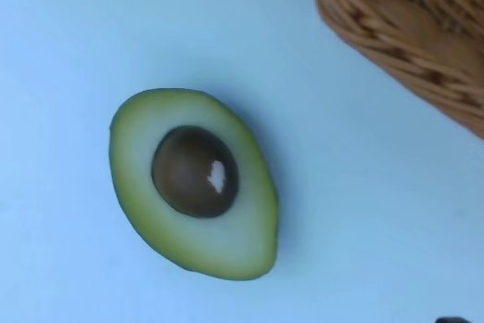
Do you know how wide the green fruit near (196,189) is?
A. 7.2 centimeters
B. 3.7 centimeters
A
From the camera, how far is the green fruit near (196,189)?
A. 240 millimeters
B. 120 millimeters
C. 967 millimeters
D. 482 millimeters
A
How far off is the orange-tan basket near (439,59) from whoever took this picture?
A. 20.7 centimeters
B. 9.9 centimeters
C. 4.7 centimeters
A
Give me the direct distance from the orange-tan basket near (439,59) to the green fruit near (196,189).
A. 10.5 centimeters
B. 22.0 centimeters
A
